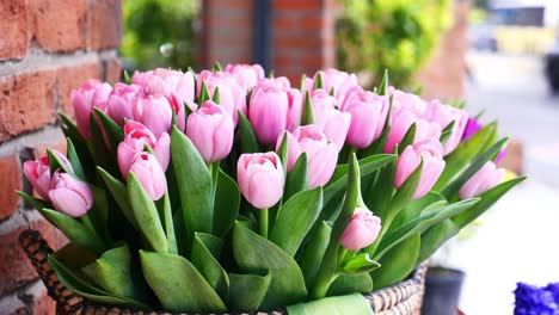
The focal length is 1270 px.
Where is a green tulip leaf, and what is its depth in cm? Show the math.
Pixel: (192, 184)
Endpoints: (174, 127), (203, 232)
Size in pixels = √((203 - 174)² + (232 - 127)²) = 109 px
Real size ≈ 10.4 cm
Depth = focal length · real size / size in pixels = 1270 · 10.4 / 109 = 121.2 cm
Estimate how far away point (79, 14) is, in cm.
169.2
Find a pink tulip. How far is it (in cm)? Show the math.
Pixel: (364, 116)
Endpoints: (363, 148), (364, 91)
Size in pixels = √((364 - 363)² + (148 - 91)²) = 57 px
Real size ≈ 6.0 cm
Depth = focal length · real size / size in pixels = 1270 · 6.0 / 57 = 133.7 cm
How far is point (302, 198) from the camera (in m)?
1.192
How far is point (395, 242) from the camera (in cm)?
130.3
